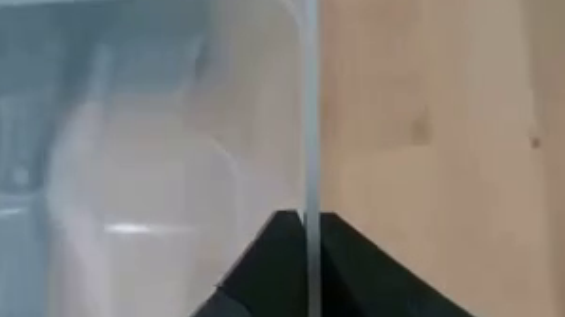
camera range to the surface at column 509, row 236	27.1 cm
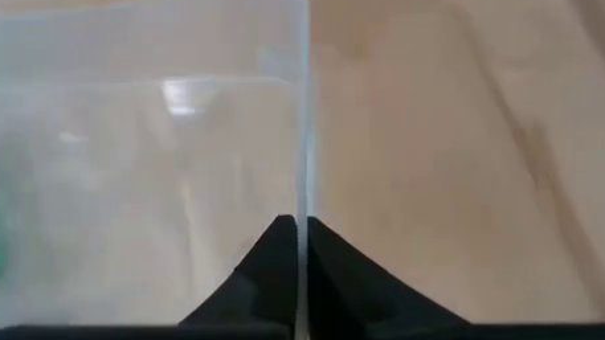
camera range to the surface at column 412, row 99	23.5 cm
